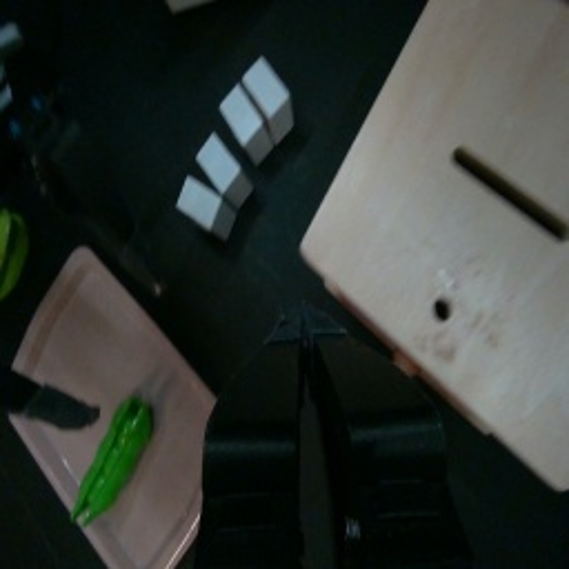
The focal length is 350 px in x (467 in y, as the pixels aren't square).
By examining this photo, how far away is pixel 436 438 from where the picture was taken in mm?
71

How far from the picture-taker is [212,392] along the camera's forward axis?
11.46 inches

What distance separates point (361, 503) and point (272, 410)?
0.076 feet

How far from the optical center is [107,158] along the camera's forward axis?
0.35 m

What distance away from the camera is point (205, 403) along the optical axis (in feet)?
0.95

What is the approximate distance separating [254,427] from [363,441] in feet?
0.07

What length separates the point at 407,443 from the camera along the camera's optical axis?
71 mm

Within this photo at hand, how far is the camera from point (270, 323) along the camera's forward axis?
290 millimetres

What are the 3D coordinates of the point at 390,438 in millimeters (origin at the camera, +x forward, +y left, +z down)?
(71, -22, 24)

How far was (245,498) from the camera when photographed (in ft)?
0.23

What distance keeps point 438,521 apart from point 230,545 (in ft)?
0.13

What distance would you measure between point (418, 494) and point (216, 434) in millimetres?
42

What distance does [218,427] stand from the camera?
0.07m

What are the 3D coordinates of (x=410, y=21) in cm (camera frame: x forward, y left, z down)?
(29.0, -10.6, -16.6)

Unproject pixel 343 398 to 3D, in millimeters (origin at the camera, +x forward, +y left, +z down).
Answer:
(81, -14, 20)

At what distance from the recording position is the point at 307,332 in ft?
0.39
